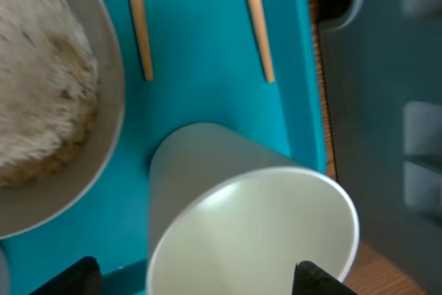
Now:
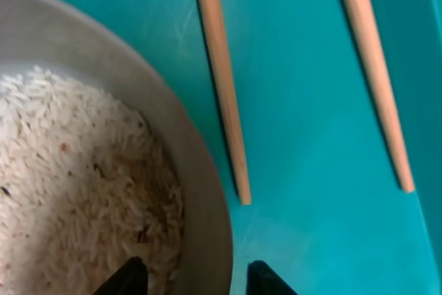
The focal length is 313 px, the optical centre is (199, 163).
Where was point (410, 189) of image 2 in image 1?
[272, 81]
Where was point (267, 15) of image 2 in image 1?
out of view
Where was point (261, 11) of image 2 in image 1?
out of view
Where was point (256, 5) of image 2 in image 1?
out of view
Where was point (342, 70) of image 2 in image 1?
out of view
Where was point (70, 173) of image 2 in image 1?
[3, 38]
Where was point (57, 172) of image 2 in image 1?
out of view
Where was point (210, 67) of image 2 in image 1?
out of view
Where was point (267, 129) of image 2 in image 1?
[166, 23]
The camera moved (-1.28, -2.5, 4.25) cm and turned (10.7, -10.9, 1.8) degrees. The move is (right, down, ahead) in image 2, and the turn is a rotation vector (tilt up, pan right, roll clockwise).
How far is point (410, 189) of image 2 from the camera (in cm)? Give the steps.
Same point in image 1: (272, 81)
Lens distortion: small
Corrected for the turn = (272, 81) rotated by (-10.7, 10.9, -1.8) degrees = (333, 135)
Shift in x = 333 − 410 = -77 px
Pixels from centre = 333 − 199 = 134 px
Depth = (focal length × move right − pixels from centre × move ahead) ÷ shift = (313 × (-1.28) − 134 × 4.25) ÷ (-77) = (-400.64 − 569.5) ÷ (-77) = -970.14 ÷ (-77) = 12.6 cm
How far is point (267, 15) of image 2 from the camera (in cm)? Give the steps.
Same point in image 1: out of view, so can't triangulate
Depth ≈ 10.7 cm
